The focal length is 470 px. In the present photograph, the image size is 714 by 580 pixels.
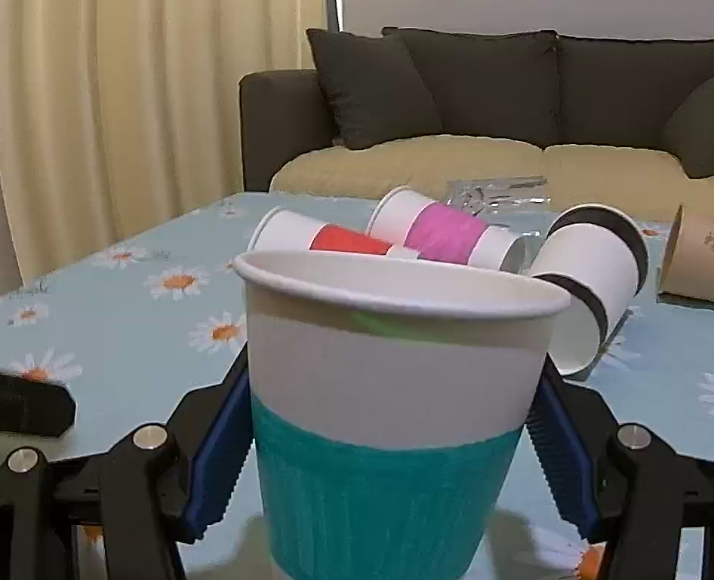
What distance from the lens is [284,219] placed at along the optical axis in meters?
0.265

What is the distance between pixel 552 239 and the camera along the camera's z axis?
9.82 inches

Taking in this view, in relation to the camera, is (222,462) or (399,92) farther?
(399,92)

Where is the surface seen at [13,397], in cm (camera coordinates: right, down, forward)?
(-9.6, 3.4, 10.1)

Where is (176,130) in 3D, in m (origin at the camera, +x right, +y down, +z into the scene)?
(-0.451, -0.380, 1.031)

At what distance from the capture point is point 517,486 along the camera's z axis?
16.2cm

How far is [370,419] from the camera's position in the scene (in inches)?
2.90

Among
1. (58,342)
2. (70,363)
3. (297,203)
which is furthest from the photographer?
(297,203)

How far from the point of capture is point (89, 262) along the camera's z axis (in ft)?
1.331

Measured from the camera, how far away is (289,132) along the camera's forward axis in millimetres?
986

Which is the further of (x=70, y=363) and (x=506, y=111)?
(x=506, y=111)

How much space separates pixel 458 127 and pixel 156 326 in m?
1.122

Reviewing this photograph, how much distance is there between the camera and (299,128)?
39.71 inches

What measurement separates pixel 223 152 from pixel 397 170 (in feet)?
1.777

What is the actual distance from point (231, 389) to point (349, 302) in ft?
0.146

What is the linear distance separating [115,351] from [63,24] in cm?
79.8

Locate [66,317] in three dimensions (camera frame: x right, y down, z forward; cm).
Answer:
(-22.0, 2.7, 30.2)

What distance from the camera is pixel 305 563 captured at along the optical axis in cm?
9.0

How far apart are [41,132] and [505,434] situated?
37.42 inches

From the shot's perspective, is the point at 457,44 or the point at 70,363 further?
the point at 457,44

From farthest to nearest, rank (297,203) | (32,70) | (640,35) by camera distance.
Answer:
(640,35) → (32,70) → (297,203)

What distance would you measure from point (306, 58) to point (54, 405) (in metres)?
1.642

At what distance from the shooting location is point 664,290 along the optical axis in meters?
0.278
